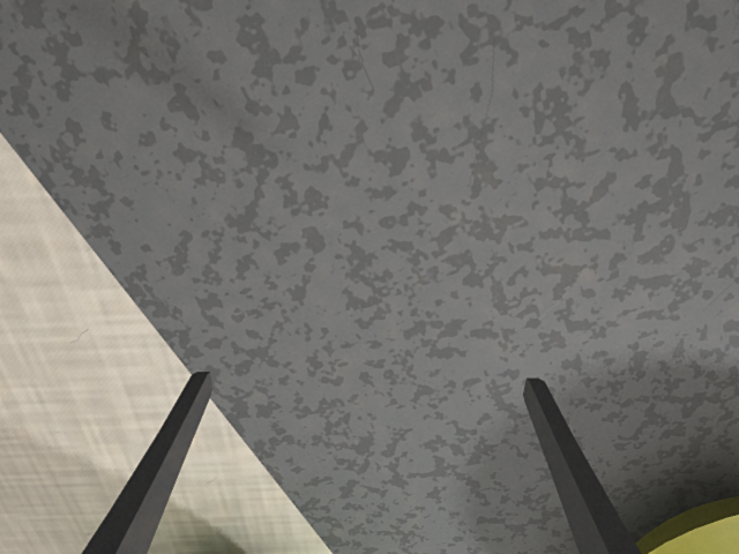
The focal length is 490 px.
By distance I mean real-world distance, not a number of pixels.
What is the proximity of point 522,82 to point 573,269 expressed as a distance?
48 mm

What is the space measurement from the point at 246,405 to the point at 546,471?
9.7cm

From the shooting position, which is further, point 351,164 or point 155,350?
point 155,350

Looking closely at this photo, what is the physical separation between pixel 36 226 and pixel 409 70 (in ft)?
0.312

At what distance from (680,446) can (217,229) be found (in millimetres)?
151

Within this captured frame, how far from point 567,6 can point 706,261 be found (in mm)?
71

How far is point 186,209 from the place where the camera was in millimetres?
116

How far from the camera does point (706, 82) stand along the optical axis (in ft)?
0.336

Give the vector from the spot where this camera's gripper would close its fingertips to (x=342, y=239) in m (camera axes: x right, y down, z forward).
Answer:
(-0.006, -0.033, 0.011)

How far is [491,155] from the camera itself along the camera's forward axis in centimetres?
11.0

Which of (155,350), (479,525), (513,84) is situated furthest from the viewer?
(479,525)

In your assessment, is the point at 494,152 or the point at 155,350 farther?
the point at 155,350

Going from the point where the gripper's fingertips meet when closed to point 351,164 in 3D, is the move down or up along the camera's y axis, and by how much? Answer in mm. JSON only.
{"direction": "up", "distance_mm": 49}

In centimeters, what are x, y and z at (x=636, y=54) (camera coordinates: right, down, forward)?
(5.4, -4.5, 10.0)

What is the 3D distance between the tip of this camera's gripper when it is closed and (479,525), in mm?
96

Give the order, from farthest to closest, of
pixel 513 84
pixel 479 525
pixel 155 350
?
pixel 479 525, pixel 155 350, pixel 513 84

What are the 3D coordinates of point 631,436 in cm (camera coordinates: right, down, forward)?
(8.0, 4.9, 15.0)

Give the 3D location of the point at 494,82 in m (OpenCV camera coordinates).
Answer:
(0.026, -0.041, 0.103)

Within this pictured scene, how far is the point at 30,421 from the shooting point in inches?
5.87

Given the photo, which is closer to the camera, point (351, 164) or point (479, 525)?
point (351, 164)

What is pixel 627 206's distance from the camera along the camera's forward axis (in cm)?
11.5

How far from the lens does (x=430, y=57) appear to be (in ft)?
0.329

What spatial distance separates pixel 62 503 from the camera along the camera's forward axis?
16.7cm

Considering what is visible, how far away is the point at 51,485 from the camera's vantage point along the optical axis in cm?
16.3

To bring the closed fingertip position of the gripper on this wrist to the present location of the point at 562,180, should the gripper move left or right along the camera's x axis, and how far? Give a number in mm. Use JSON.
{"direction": "right", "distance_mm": 44}

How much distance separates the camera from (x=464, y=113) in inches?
4.16
